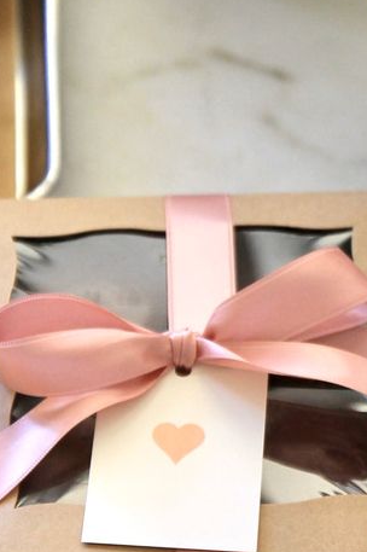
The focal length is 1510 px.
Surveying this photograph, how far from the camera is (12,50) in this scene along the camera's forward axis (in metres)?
0.95

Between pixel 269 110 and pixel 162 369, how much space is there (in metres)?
0.26

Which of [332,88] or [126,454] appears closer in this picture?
[126,454]

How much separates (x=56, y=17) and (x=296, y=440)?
0.35m

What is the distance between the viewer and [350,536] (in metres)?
0.66

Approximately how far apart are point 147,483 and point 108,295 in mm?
103

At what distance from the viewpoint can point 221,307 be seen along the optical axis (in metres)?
0.71

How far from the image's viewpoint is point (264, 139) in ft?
2.98

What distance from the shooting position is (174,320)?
0.73 m

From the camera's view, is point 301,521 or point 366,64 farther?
point 366,64

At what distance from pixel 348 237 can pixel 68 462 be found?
0.18 meters

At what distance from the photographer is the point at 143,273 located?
0.74 metres

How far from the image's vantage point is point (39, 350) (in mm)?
689

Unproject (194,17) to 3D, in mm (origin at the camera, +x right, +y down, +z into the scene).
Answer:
(7, -166, 960)

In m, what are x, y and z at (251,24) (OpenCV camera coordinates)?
(0.04, -0.16, 0.96)

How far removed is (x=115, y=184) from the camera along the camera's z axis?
2.91ft

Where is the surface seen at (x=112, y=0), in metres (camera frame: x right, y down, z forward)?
(-0.05, -0.18, 0.97)

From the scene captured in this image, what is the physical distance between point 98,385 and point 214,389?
2.1 inches

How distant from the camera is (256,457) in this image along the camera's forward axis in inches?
27.0

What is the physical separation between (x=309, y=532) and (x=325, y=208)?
0.59 feet

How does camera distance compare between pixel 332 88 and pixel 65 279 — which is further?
pixel 332 88
